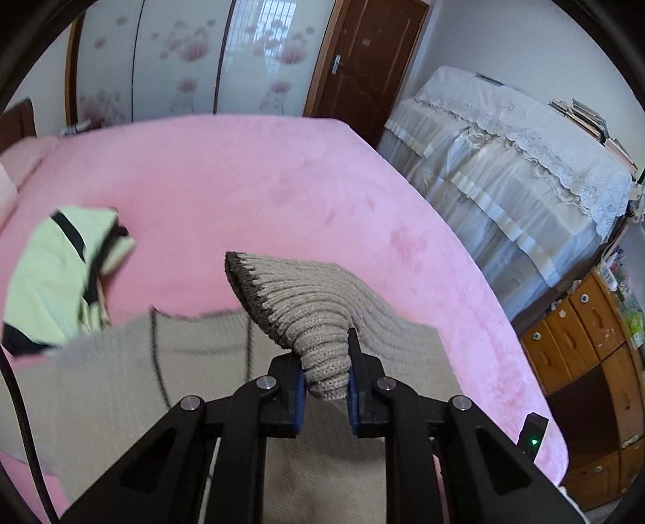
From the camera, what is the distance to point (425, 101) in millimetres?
1187

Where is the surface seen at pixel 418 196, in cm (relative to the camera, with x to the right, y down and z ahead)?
(30.1, -24.0, 70.9)

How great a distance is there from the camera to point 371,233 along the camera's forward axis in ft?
1.725

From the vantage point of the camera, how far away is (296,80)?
1.389m

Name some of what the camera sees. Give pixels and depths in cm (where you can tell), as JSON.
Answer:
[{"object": "brown door", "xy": [363, 61]}, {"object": "pink bed", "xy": [242, 181], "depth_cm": 56.6}, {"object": "beige knit sweater", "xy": [121, 383], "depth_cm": 20.9}, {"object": "folded light-green garment", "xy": [57, 282]}, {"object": "wooden cabinet", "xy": [597, 363]}]

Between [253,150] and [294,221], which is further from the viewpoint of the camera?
[253,150]

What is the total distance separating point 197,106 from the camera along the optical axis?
1.311 metres

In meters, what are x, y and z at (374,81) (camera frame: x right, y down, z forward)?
(0.547, -1.996, 1.966)

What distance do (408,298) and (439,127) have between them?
3.846 ft

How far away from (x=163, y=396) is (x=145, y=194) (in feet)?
1.574

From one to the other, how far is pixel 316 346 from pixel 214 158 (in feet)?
2.359

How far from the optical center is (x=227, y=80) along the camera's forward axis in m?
1.238

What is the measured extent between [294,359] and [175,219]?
0.463 metres

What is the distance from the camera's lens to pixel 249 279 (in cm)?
11.8

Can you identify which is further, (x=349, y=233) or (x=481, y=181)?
(x=481, y=181)

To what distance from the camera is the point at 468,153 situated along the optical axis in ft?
3.050

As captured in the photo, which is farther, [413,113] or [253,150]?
[413,113]

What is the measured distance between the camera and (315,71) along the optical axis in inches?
53.60
